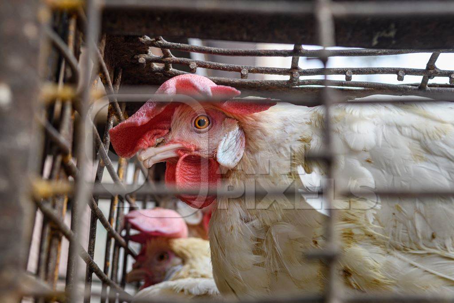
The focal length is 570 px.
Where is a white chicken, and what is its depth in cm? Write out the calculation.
Position in the image: (169, 257)
Endpoints: (138, 210), (194, 297)
Size in pixels = √((194 − 138)² + (297 − 210)²) = 103 px
Actual size ≈ 10.5 cm
Depth = focal length × actual size / size in pixels = 570 × 10.5 / 103 = 58.1 cm
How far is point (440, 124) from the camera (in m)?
0.35
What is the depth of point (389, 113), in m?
0.35
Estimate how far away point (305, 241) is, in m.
0.33
